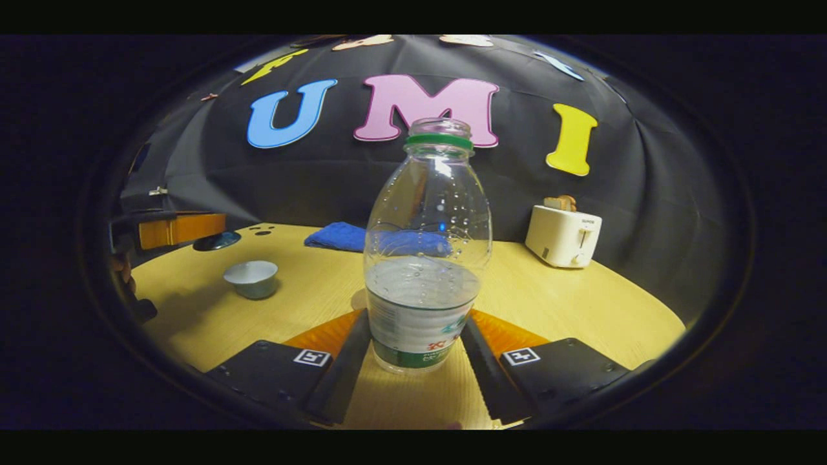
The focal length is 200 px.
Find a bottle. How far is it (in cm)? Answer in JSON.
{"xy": [426, 257], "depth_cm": 8.8}
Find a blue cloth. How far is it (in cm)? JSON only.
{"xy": [406, 243], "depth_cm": 8.8}
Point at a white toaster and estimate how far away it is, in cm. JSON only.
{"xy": [564, 231], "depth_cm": 38.8}
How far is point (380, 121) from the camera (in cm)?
39.5
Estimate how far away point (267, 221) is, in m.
0.556
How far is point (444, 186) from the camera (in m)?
0.085
